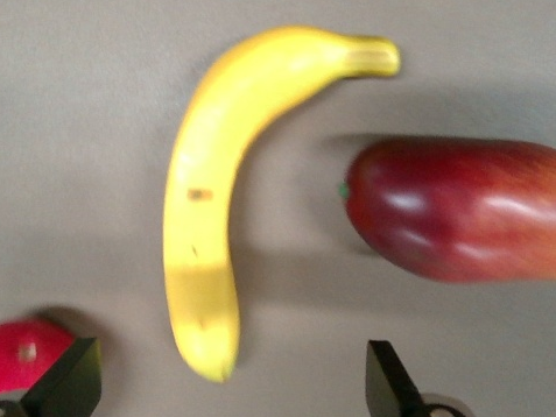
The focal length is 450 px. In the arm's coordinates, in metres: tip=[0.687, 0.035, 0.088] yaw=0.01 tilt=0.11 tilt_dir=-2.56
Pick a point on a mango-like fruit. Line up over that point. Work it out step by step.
Mango-like fruit: at (485, 206)
Spot straight below the gripper: (257, 283)
Gap right in the image ≈ 0.096 m
Gap up in the image ≈ 0.054 m
Image right, in the arm's axes = (cos(yaw), sin(yaw)) = (cos(0.01), sin(0.01)) = (1.000, 0.010)
Image up, in the arm's axes = (-sin(yaw), cos(yaw)) = (-0.010, 1.000)
Move = gap right · image right + gap up · image up = 0.096 · (1.000, 0.010) + 0.054 · (-0.010, 1.000) = (0.095, 0.055) m
Target = tip + move = (0.687, 0.035) + (0.095, 0.055) = (0.782, 0.090) m
Length of the move = √(0.095² + 0.055²) = 0.110 m
Already lined up (within 0.02 m)? 0.110 ≥ 0.02, so no
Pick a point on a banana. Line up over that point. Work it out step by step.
Banana: at (205, 189)
Spot straight below the gripper: (257, 283)
Gap right in the image ≈ -0.018 m
Gap up in the image ≈ 0.058 m
Image right, in the arm's axes = (cos(yaw), sin(yaw)) = (cos(0.01), sin(0.01)) = (1.000, 0.010)
Image up, in the arm's axes = (-sin(yaw), cos(yaw)) = (-0.010, 1.000)
Move = gap right · image right + gap up · image up = -0.018 · (1.000, 0.010) + 0.058 · (-0.010, 1.000) = (-0.019, 0.058) m
Target = tip + move = (0.687, 0.035) + (-0.019, 0.058) = (0.668, 0.093) m
Length of the move = √((-0.019)² + 0.058²) = 0.061 m
Already lined up (within 0.02 m)? 0.061 ≥ 0.02, so no
